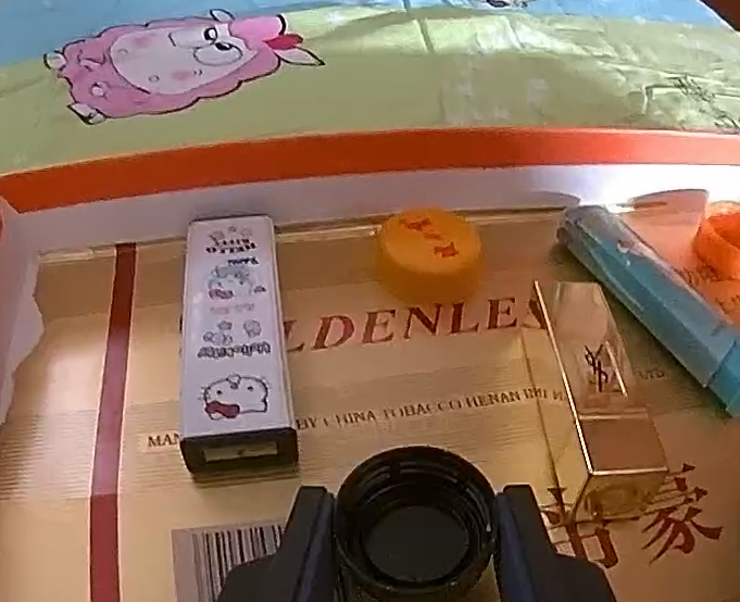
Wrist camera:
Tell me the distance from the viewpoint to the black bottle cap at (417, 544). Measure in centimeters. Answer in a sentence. The black bottle cap at (417, 544) has a depth from the camera of 12.1 centimeters.
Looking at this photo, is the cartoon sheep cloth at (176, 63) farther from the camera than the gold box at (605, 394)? Yes.
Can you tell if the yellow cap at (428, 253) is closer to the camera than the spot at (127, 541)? No.
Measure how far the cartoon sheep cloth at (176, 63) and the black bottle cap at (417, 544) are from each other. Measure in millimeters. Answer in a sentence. The cartoon sheep cloth at (176, 63) and the black bottle cap at (417, 544) sit about 244 millimeters from each other.
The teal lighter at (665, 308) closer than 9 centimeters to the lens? No.
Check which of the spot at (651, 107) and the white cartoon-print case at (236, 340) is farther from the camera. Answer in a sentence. Between the spot at (651, 107) and the white cartoon-print case at (236, 340), the object deeper in the scene is the spot at (651, 107).
